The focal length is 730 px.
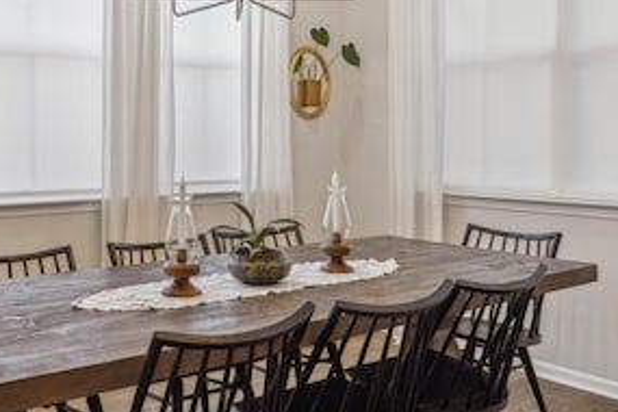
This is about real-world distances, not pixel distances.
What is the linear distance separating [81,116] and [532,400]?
269cm

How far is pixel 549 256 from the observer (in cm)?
337

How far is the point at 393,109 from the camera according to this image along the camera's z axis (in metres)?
4.65

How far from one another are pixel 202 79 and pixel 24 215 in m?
1.38

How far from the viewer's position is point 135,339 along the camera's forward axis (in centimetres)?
191

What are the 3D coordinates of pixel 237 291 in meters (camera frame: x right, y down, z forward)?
(-0.25, 0.28, 2.44)

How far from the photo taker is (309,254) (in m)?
3.21

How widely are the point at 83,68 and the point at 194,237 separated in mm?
1862

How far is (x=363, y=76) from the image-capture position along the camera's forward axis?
496 cm

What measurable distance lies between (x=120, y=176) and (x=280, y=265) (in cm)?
160

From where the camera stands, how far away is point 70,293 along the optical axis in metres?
2.37

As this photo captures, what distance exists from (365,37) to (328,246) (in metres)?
2.48

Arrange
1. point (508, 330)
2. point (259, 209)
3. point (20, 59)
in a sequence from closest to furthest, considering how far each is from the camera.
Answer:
point (508, 330) < point (20, 59) < point (259, 209)

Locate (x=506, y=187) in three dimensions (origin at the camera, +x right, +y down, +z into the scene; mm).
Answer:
(1092, -117, 4310)

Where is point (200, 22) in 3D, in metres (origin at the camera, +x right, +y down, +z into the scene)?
(-0.66, -1.12, 4.30)

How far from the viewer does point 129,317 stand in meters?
2.12

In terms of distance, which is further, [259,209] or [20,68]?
[259,209]

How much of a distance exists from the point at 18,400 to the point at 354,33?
12.7ft

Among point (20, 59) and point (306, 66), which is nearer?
point (20, 59)

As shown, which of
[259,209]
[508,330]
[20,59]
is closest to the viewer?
[508,330]

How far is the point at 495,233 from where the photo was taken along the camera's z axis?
11.6ft

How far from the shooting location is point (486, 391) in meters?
2.48
